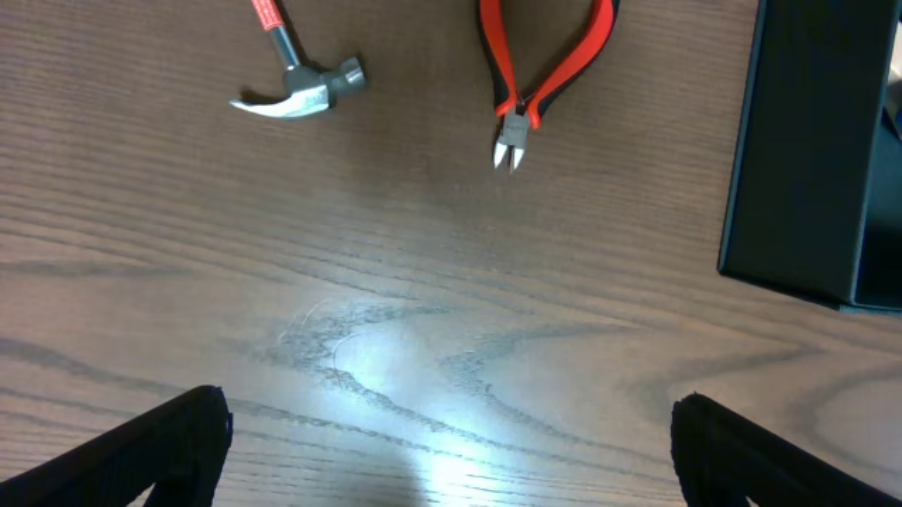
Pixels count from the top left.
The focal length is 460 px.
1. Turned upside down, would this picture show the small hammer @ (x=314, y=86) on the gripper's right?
Yes
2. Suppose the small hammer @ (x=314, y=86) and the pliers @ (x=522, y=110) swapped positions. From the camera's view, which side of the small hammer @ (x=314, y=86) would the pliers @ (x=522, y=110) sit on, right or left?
Left
